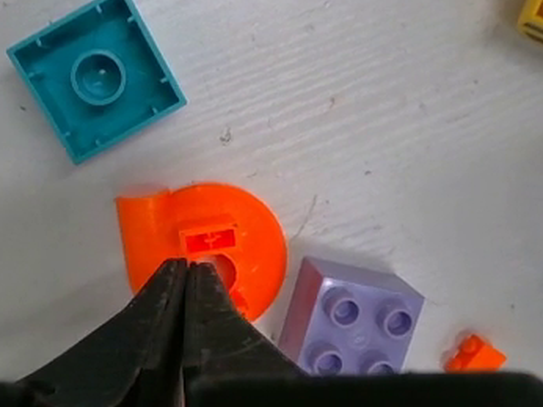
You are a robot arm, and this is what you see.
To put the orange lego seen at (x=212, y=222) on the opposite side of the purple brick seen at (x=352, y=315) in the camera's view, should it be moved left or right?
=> Right.
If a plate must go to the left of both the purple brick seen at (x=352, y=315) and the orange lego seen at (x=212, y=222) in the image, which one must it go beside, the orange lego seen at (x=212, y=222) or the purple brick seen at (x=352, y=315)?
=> The orange lego.
